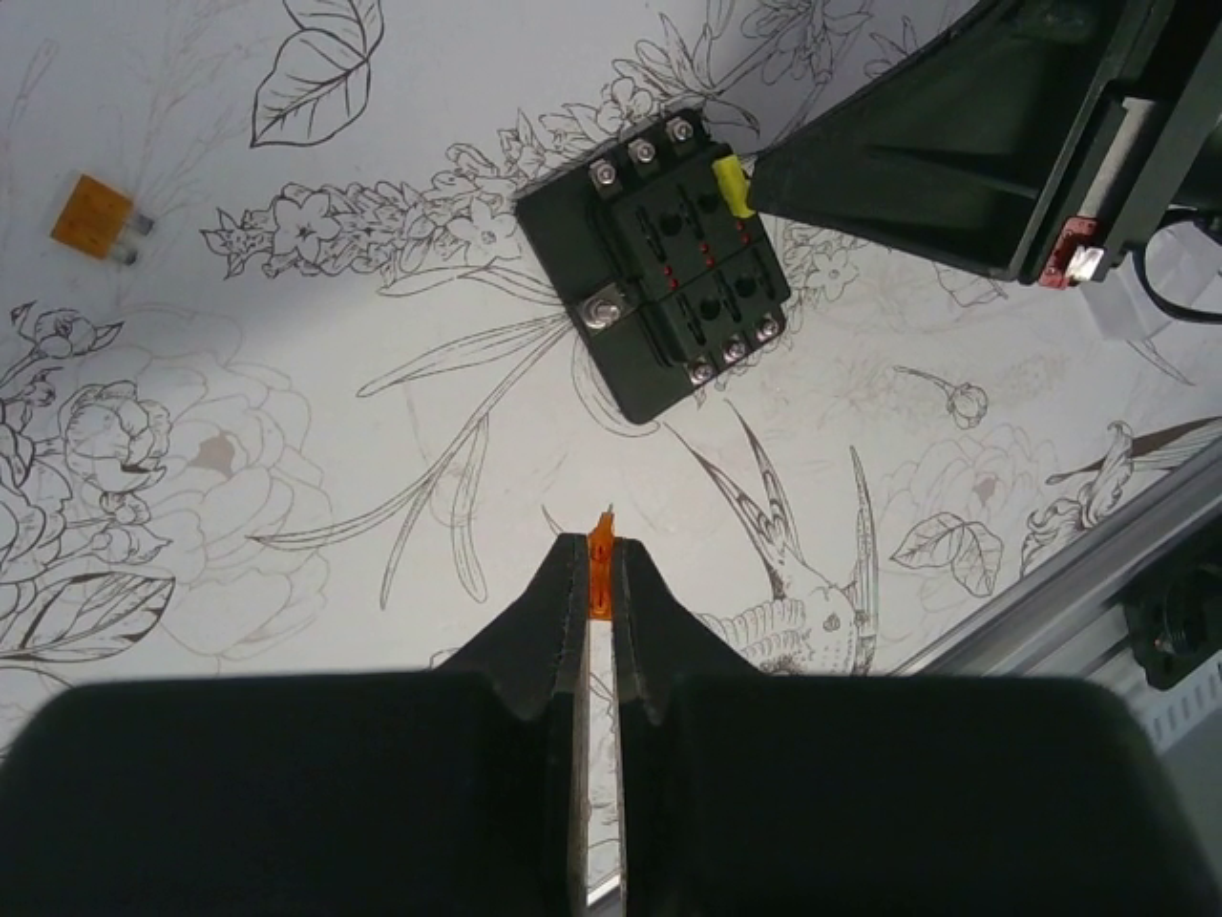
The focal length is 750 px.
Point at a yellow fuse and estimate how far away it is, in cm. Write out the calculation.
Location: (728, 170)
Endpoints: (723, 157), (746, 218)
Size in the image = sqrt((746 - 723)**2 + (218 - 157)**2) = 65 px
Physical size ~ 2.0 cm
Distance = focal length * physical size / size in the image = 750 * 2.0 / 65 = 23.1 cm
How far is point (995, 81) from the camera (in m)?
0.191
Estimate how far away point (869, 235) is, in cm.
22.1
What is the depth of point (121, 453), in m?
0.216
